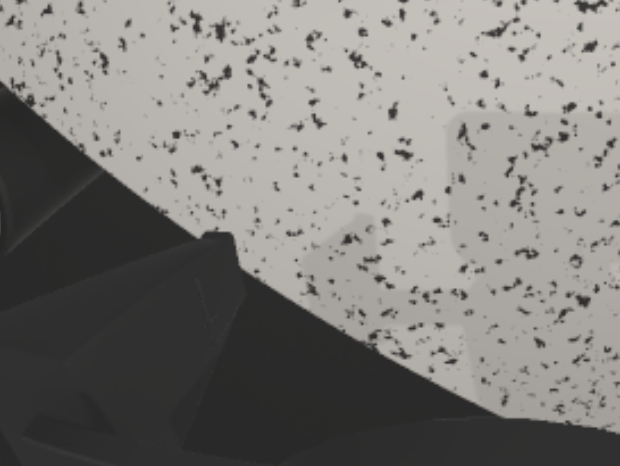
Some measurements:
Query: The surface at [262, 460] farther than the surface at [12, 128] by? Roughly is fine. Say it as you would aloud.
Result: one hundred thirty-seven centimetres
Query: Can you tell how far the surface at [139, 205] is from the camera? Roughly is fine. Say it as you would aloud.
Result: one hundred thirty-three centimetres
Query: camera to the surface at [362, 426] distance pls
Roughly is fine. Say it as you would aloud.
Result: one hundred fifty-four centimetres
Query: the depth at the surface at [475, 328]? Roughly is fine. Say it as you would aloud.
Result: thirty centimetres
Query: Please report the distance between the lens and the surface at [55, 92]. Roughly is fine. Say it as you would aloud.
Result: twenty-nine centimetres
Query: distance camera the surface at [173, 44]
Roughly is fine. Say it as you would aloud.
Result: twenty-six centimetres
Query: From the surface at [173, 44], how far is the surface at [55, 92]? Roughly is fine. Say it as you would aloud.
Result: eight centimetres
